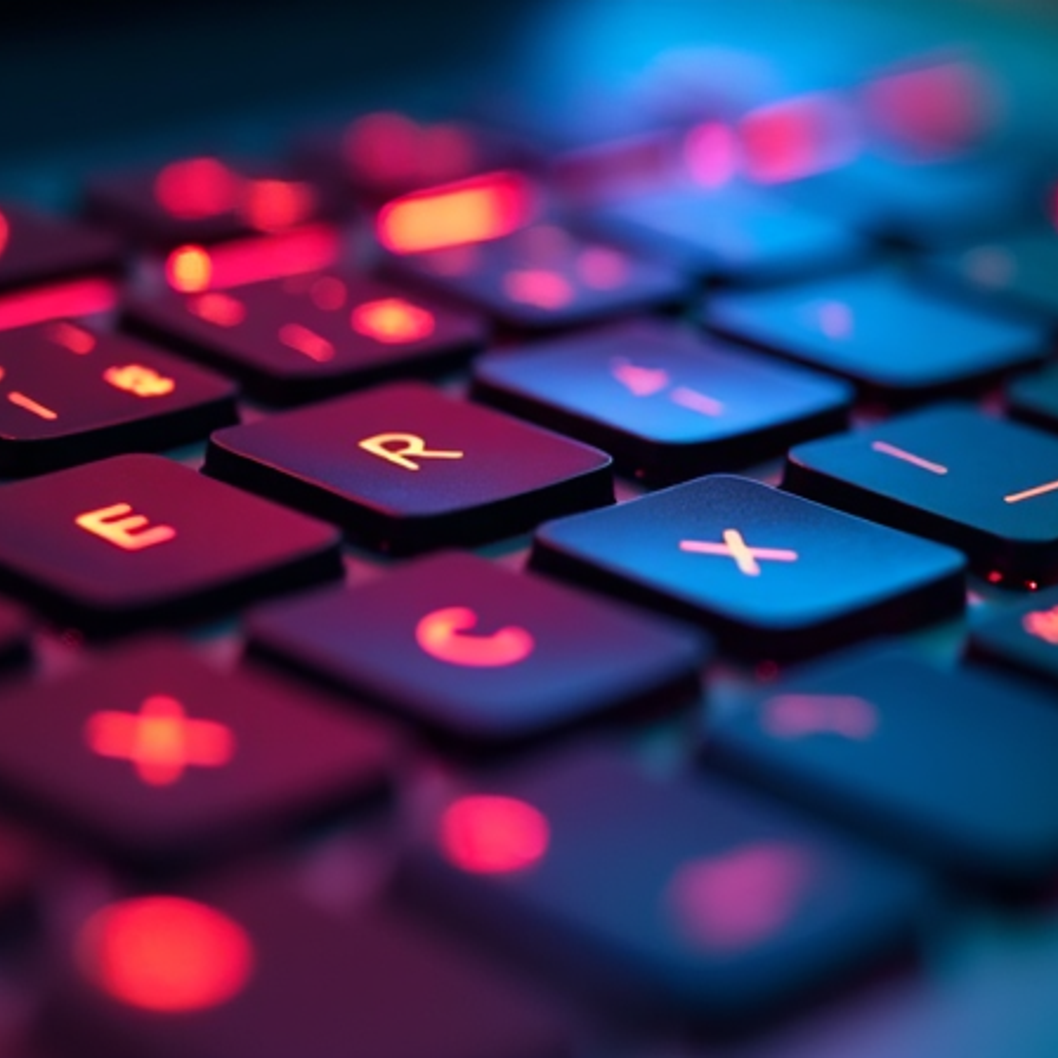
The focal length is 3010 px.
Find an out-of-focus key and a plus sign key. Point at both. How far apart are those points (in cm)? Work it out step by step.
Out-of-focus key: at (962, 766), depth ≈ 11.9 cm
Plus sign key: at (759, 567), depth ≈ 13.5 cm
Gap across the image ≈ 1.1 cm
Depth gap = 13.5 − 11.9 = 1.6 cm
Straight-line distance = √(gap across the image² + depth gap²) = √(1.1² + 1.6²) = 1.9 cm
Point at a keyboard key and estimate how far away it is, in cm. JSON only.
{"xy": [664, 886], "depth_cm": 11.0}
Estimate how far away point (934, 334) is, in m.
0.177
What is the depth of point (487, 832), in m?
0.112
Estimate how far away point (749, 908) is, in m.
0.108
